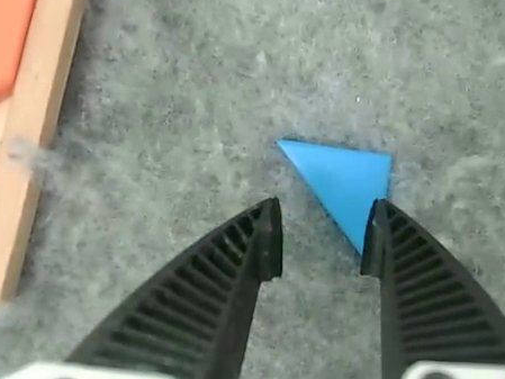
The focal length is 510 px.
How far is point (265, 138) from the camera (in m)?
0.154
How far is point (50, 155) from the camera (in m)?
0.144
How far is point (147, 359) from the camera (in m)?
0.080
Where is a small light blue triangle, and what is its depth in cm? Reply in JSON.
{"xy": [342, 176], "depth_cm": 14.9}
